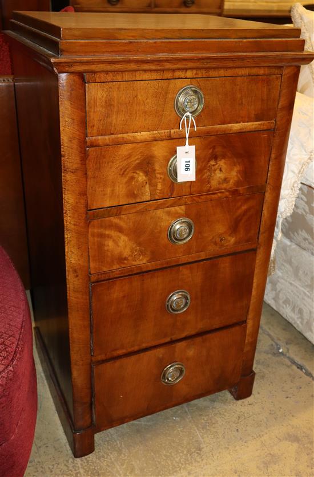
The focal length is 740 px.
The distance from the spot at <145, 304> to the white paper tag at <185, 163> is 1 ft.
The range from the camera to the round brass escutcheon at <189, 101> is 5 ft.
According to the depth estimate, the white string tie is 5 ft from the camera.
